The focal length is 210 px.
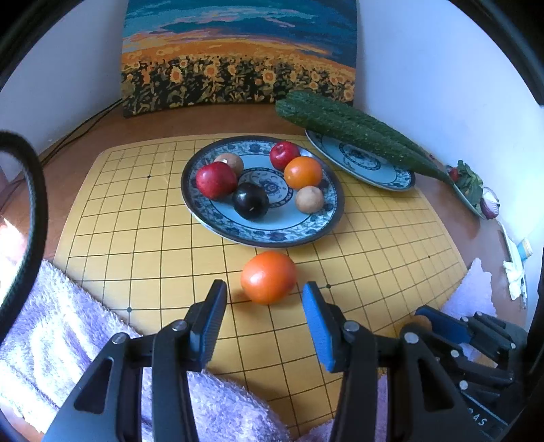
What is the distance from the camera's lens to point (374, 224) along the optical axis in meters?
0.190

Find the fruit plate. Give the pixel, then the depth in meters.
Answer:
(326,221), 0.166 meters

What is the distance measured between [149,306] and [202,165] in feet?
0.447

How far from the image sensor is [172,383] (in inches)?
1.77

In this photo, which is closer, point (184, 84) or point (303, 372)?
point (303, 372)

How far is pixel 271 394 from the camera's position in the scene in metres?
0.096

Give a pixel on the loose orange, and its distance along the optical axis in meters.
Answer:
(269, 277), 0.112 meters

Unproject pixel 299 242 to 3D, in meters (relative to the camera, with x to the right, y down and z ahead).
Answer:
(0.026, 0.007, 0.144)

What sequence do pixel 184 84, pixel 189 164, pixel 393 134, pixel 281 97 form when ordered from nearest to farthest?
pixel 189 164 → pixel 393 134 → pixel 184 84 → pixel 281 97

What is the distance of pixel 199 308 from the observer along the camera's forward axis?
88 millimetres

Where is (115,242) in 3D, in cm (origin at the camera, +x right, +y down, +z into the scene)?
(-11.9, 0.9, 13.7)

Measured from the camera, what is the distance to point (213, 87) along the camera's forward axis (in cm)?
30.0

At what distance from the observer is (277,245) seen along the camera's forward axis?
0.140 meters

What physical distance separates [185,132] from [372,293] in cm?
29.0

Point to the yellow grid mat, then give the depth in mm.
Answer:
(136, 221), 152 mm

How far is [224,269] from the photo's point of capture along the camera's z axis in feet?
0.463

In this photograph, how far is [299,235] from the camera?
0.509 feet

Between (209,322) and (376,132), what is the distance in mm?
285

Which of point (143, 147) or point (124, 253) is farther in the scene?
point (143, 147)

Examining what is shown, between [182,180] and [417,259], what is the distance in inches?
9.48
